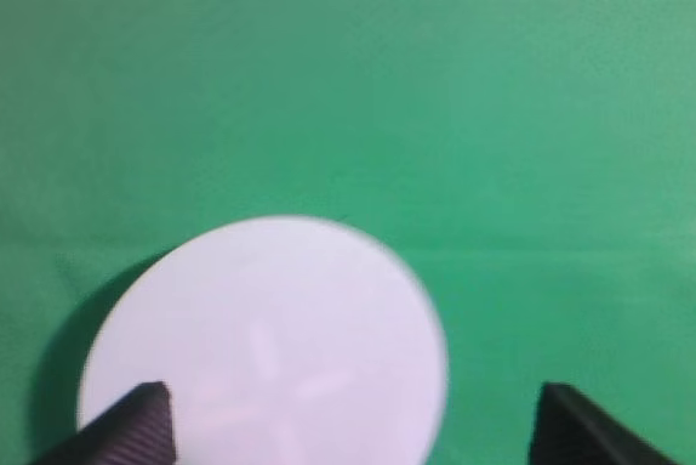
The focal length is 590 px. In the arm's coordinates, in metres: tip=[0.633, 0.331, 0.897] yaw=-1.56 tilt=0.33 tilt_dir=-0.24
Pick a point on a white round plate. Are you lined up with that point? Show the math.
White round plate: pixel (291, 336)
Where the gripper would land: (333, 350)
Error right in the picture: about -0.014 m
Error up in the picture: about 0.005 m
Picture right, in the arm's axes = (cos(yaw), sin(yaw)) = (cos(-1.56), sin(-1.56)) = (0.011, -1.000)
Picture up, in the arm's axes = (-sin(yaw), cos(yaw)) = (1.000, 0.011)
Move = error right * picture right + error up * picture up = -0.014 * (0.011, -1.000) + 0.005 * (1.000, 0.011) = (0.005, 0.014) m
New position = tip + move = (0.633, 0.331) + (0.005, 0.014) = (0.638, 0.345) m
Length of the move = sqrt(0.005^2 + 0.014^2) = 0.015 m
Lined up (within 0.02 m)? 0.015 < 0.02, so yes
